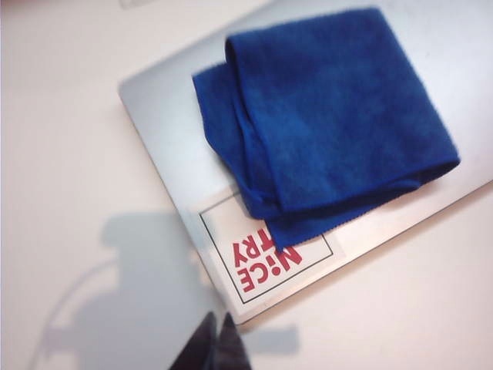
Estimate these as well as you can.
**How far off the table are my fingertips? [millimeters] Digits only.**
190

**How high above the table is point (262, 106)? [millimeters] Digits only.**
49

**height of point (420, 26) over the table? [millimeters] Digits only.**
20

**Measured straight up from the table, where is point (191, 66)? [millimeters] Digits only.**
23

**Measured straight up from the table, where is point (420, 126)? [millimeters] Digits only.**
51

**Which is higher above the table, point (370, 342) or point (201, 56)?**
point (201, 56)

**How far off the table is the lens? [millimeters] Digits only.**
290

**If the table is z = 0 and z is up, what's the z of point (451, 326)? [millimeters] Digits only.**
0

